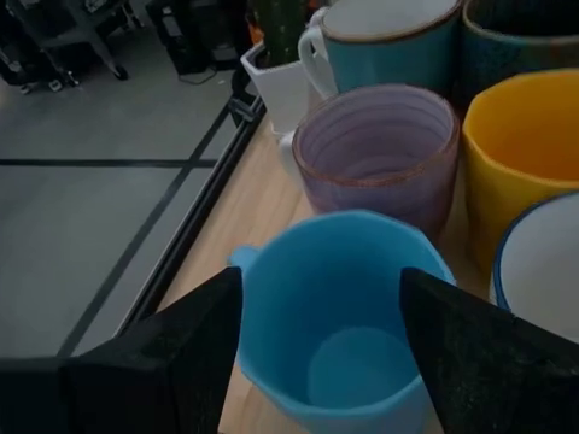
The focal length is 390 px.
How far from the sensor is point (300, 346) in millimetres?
201

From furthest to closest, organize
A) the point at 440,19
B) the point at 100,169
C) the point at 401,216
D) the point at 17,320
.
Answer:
the point at 100,169 → the point at 17,320 → the point at 440,19 → the point at 401,216

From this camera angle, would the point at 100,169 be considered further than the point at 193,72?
No

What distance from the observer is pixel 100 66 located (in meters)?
3.672

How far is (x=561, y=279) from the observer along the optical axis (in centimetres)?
14.8

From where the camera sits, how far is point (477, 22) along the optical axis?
0.808 feet

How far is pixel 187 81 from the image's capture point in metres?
2.996

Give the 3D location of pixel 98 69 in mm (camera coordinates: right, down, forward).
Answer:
(-1790, -1383, 3658)

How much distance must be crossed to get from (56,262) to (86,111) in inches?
63.53

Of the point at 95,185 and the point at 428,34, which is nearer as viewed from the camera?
the point at 428,34

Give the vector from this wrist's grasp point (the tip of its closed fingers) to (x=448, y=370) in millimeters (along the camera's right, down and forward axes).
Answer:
(22, 12, -28)

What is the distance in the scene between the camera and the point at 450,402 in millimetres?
80

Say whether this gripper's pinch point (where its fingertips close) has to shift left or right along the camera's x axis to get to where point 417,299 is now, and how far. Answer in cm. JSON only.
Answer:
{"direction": "right", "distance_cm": 2.0}

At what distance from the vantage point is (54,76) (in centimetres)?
354.0

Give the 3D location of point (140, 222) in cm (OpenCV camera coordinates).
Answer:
(-76.1, 2.8, 199.9)

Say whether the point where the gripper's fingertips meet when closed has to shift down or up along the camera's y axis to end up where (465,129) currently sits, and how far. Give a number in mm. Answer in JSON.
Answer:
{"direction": "up", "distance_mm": 63}

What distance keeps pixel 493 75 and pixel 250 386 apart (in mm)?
328

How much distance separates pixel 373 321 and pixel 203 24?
9.780 feet

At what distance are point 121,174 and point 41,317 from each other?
0.943 meters

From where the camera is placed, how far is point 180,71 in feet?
10.213

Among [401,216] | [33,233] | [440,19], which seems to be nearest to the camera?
[401,216]

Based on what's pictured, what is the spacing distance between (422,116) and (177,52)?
3.173 meters

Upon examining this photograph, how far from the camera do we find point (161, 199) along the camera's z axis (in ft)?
6.846

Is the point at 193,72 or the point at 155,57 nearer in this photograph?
the point at 193,72

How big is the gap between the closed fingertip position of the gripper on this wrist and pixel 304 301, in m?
0.087

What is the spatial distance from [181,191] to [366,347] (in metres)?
1.994

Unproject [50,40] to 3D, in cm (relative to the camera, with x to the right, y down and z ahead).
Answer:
(-201.5, -148.7, 328.4)
